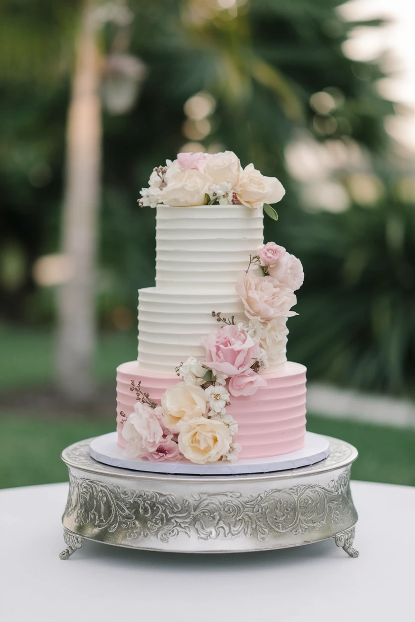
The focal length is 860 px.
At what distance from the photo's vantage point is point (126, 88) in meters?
9.94

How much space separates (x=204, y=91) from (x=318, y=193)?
2370 millimetres

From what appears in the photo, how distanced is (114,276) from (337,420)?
8761 millimetres

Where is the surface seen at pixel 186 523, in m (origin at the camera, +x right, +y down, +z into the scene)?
(-0.08, 0.76, 3.07)

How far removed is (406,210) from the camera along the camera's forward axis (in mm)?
10133

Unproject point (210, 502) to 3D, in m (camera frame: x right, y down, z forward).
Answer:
(0.01, 0.68, 3.06)

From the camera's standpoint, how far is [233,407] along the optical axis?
10.5ft

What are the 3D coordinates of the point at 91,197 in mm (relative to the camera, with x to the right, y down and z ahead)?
(-1306, -1278, 9703)

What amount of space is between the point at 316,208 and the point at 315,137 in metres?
0.99

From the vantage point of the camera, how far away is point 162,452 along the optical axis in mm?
3156

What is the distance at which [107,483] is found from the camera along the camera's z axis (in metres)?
3.18

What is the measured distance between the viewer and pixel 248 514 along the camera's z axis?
10.1 ft

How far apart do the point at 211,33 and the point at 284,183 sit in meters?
2.98

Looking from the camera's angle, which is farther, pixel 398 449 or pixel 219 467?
pixel 398 449

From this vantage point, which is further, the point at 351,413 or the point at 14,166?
the point at 14,166

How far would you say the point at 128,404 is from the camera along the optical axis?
338 cm

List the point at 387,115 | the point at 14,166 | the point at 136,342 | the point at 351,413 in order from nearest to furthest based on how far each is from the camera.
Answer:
the point at 351,413 → the point at 387,115 → the point at 136,342 → the point at 14,166

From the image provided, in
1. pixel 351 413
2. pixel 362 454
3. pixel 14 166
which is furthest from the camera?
pixel 14 166

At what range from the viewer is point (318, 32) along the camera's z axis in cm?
1144

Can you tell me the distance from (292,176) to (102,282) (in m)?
7.30

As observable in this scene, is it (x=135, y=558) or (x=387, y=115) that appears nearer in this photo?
(x=135, y=558)

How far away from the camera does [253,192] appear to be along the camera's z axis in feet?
10.9

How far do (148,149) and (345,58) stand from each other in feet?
10.4
